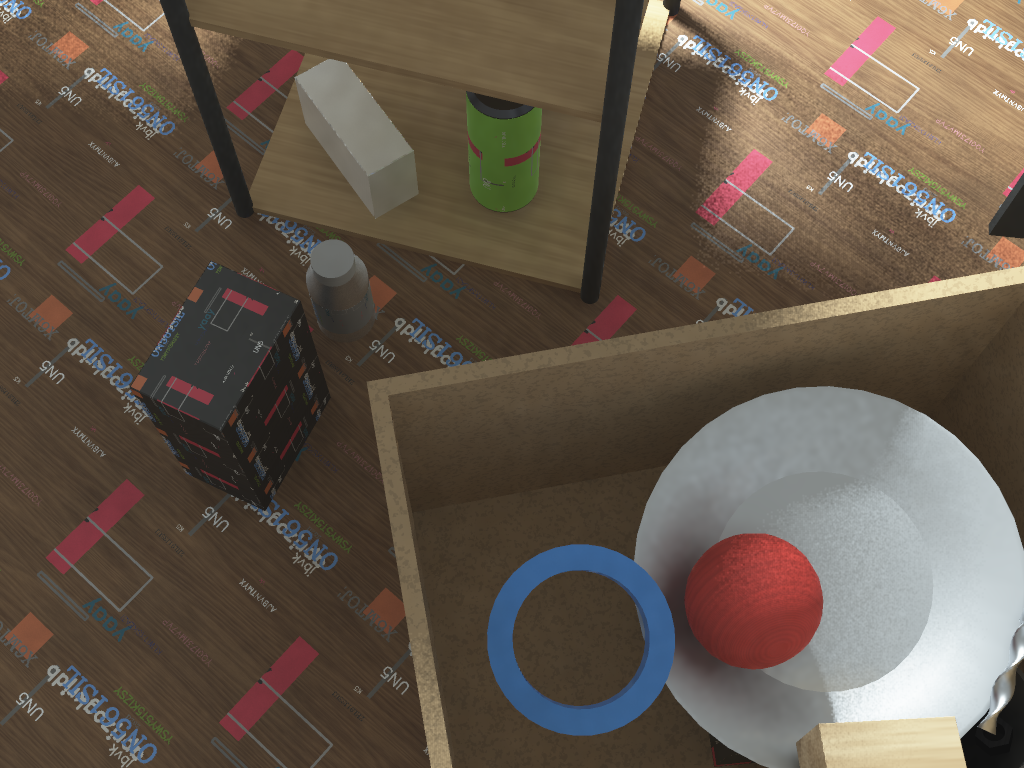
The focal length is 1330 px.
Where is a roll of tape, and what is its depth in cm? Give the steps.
Pixel: (646, 674)
Opposite edges: (514, 573), (647, 706)
Size in pixels = √((647 − 514)² + (706 − 573)²) = 188 px
Real size ≈ 10.3 cm
Distance from the camera = focal length × real size / size in pixels = 1330 × 10.3 / 188 = 72.9 cm
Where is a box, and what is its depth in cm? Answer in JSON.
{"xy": [235, 384], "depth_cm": 80.3}
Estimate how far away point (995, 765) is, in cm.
80.2
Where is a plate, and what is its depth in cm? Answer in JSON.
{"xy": [872, 550], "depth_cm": 78.9}
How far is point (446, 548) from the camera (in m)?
0.93
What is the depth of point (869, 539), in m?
0.79
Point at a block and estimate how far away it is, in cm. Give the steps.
Pixel: (358, 136)
Opposite edges: (310, 69), (405, 200)
Size in pixels = √((405 − 310)² + (200 − 69)²) = 162 px
Real size ≈ 12.0 cm
Distance from the camera = focal length × real size / size in pixels = 1330 × 12.0 / 162 = 98.5 cm
